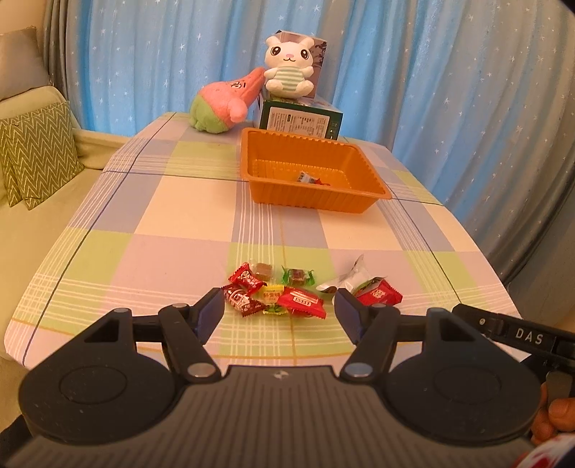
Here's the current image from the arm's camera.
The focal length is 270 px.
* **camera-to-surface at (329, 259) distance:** 391 mm
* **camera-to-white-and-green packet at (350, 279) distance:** 333 mm
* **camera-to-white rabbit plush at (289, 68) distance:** 581 mm
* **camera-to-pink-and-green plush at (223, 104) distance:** 629 mm
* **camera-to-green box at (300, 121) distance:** 628 mm
